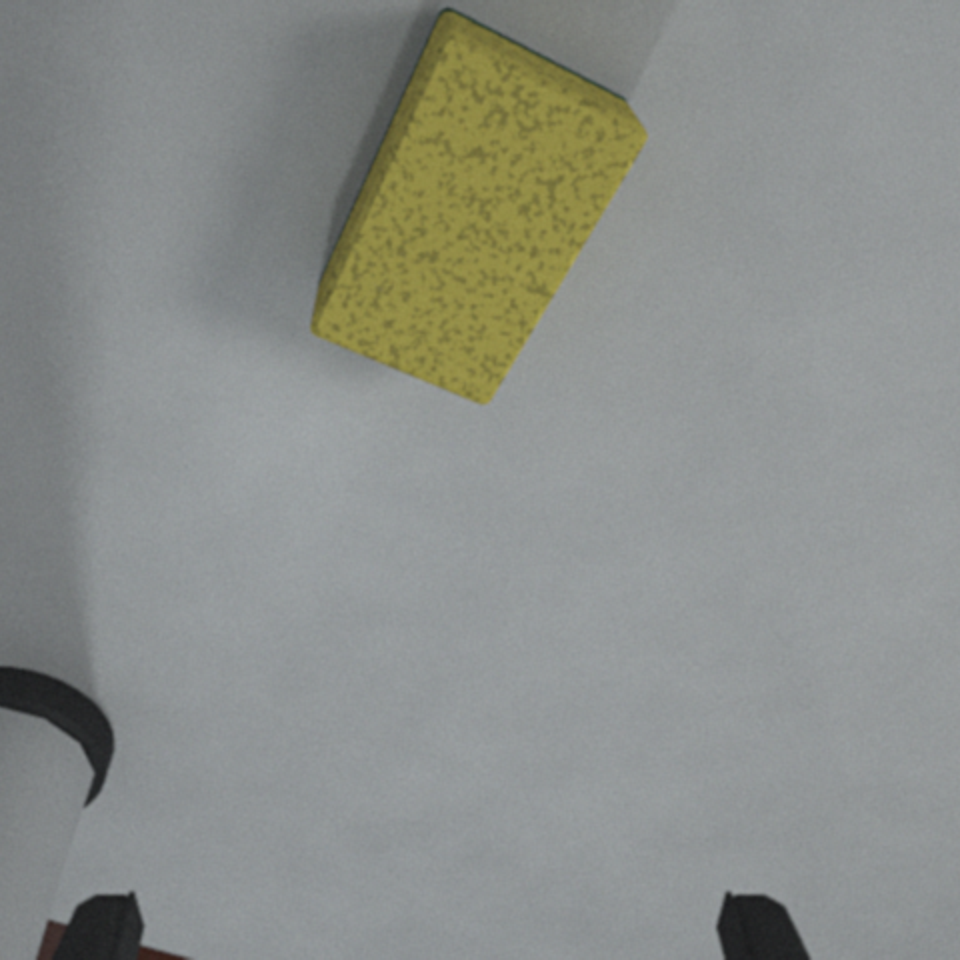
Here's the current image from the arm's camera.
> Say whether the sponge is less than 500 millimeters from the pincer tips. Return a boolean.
True
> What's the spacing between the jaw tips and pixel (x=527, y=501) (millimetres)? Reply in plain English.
Pixel (x=527, y=501) is 280 millimeters away.
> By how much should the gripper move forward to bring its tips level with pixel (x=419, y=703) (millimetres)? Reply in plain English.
Close to 252 millimeters.
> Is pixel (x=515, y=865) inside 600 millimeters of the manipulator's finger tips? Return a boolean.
True
